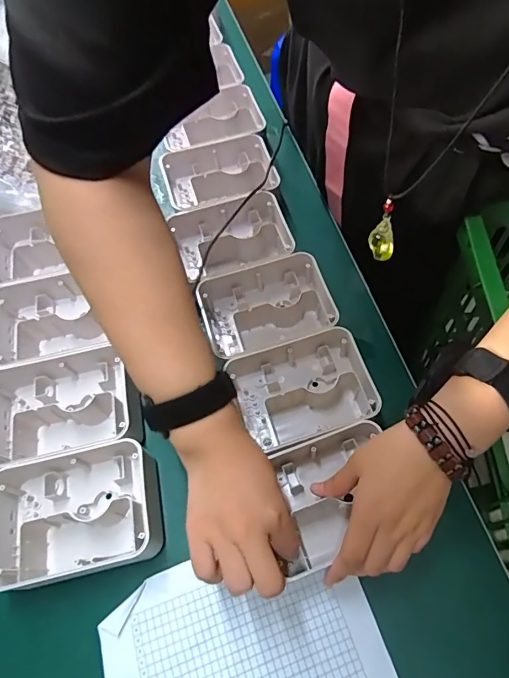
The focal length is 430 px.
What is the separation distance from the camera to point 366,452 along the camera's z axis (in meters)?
0.303

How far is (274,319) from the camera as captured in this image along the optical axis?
46.4 centimetres

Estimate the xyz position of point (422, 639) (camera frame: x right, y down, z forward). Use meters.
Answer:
(0.137, 0.247, 0.312)

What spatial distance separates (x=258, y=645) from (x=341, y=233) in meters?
0.438

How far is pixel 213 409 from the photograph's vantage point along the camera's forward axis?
1.034 ft

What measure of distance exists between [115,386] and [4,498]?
13.2cm

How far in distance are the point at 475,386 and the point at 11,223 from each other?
0.513 meters

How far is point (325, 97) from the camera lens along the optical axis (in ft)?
1.397

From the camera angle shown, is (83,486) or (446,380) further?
(83,486)

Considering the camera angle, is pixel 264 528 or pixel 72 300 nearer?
pixel 264 528

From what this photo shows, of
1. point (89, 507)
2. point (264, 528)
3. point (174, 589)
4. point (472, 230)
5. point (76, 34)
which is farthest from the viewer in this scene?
point (472, 230)

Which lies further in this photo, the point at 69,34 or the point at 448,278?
the point at 448,278

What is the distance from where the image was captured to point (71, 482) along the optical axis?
1.310ft

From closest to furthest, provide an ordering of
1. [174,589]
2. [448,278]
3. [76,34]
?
[76,34] → [174,589] → [448,278]

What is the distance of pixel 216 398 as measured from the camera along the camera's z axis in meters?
0.318

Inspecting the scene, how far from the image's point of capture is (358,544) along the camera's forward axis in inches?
11.50

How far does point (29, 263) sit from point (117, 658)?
0.409 metres

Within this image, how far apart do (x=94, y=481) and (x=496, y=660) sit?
1.229 feet

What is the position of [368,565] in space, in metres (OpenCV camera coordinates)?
(0.085, 0.170, 0.295)

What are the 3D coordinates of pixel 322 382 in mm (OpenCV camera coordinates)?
(69, 44, 419)

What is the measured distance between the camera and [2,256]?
52.4 centimetres

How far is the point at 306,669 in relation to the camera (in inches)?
11.97

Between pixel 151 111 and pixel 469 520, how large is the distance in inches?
15.49
